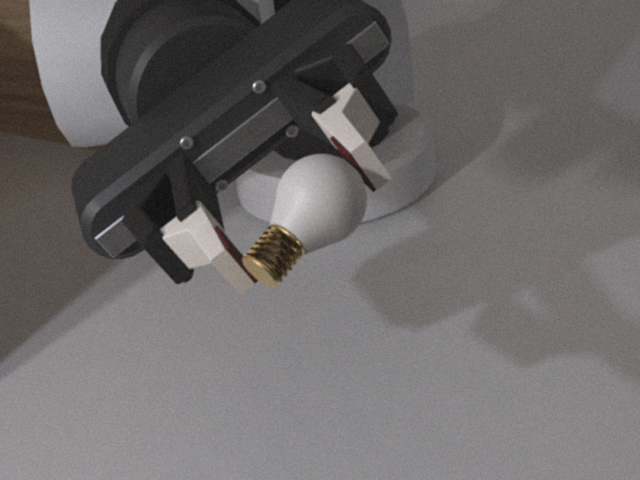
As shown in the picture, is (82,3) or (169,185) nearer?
(169,185)

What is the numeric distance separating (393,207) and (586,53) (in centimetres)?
28.5

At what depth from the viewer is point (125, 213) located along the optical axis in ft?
1.18

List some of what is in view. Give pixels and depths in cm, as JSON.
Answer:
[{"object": "bulb", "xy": [308, 215], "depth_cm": 29.6}]

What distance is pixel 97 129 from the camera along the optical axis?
50.5cm

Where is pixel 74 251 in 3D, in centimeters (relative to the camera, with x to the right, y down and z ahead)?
(-15.6, 0.7, 63.9)

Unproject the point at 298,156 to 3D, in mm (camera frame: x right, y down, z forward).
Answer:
(-13, -52, 625)

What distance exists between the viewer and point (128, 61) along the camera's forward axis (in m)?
0.42

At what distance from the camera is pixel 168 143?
37.5cm

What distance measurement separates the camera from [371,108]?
339 mm

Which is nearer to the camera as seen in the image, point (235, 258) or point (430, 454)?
point (235, 258)

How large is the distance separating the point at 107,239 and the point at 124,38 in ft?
0.38

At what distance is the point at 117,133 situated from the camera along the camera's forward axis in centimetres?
51.1

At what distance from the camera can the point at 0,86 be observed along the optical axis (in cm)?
80.6

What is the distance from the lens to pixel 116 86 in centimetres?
45.5

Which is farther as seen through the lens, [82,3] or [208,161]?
[82,3]

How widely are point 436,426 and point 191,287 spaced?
191mm
